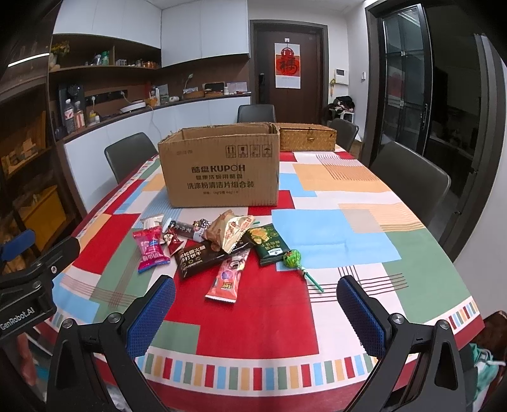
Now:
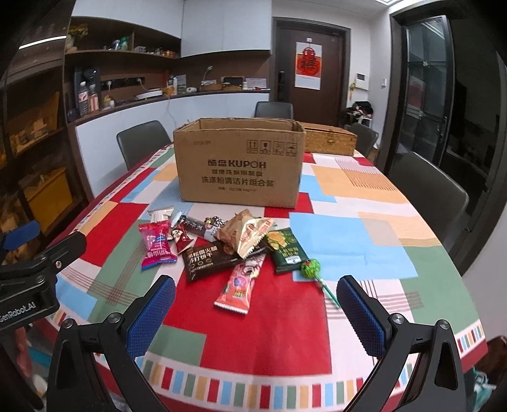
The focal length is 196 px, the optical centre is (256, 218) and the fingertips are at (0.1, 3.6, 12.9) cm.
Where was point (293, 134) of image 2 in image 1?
[268, 136]
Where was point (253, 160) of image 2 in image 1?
[232, 164]
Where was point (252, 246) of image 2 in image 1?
[235, 242]
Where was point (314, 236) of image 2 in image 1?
[296, 230]
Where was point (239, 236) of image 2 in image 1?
[223, 234]
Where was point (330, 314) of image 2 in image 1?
[313, 298]
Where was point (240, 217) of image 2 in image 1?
[222, 217]
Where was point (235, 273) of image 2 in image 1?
[223, 268]
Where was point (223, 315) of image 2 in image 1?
[214, 306]
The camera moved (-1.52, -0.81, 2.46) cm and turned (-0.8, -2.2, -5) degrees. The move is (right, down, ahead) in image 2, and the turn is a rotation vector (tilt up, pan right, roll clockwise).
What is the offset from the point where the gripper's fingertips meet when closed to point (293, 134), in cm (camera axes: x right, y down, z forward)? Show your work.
Same point in image 1: (268, 136)
Lens distortion: too large to triangulate
Depth ~ 28.5 cm
Right of the camera ~ 5.8 cm
Down from the camera ~ -13.3 cm
Offset = (right, down, depth) - fingertips = (5.8, -13.3, 28.5) - (0.1, 3.6, 12.9) = (5.7, -16.9, 15.6) cm
Between the fingers? no
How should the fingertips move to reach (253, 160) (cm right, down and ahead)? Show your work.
Same point in image 1: (232, 164)
Lens distortion: small
With the camera's turn undone = (232, 164) rotated by (0.8, 2.2, 5) degrees = (244, 160)
Disparity in x = 244 - 253 = -9 px, too small to triangulate
Depth ~ 32.0 cm
Right of the camera ~ -0.5 cm
Down from the camera ~ -9.8 cm
Offset = (right, down, depth) - fingertips = (-0.5, -9.8, 32.0) - (0.1, 3.6, 12.9) = (-0.6, -13.4, 19.1) cm
Between the fingers? no
